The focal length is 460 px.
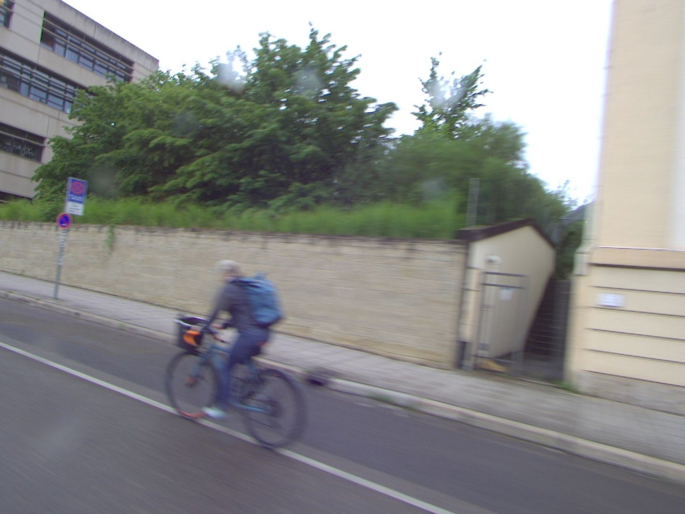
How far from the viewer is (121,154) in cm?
1855

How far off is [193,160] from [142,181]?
2618mm

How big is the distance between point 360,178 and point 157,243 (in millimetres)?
6656

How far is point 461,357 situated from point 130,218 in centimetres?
1156

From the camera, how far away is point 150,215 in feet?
48.7

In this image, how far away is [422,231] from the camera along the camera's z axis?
34.9 feet

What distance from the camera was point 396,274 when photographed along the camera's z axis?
10.2m

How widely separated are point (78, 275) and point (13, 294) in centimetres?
357

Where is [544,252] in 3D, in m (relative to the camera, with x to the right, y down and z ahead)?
(7.39, -0.15, 17.17)

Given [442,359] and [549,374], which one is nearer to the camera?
[442,359]

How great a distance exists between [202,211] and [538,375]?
1194 cm

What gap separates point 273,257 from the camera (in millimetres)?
11809

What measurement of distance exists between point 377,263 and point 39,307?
8534 mm

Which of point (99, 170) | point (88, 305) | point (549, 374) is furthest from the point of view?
point (99, 170)

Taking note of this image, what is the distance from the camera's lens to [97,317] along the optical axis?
10.2 metres

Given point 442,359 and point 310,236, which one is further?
point 310,236

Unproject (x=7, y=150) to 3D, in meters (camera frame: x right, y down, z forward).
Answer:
(-24.86, -7.55, 33.24)

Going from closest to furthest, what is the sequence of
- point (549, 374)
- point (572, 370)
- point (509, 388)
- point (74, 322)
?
point (509, 388)
point (572, 370)
point (74, 322)
point (549, 374)

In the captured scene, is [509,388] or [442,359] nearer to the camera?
[509,388]

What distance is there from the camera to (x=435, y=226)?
34.6 ft

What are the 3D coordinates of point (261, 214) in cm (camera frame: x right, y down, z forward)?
(-236, -120, 1323)

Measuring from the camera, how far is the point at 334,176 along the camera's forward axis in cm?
1515

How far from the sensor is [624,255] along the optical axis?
869 cm
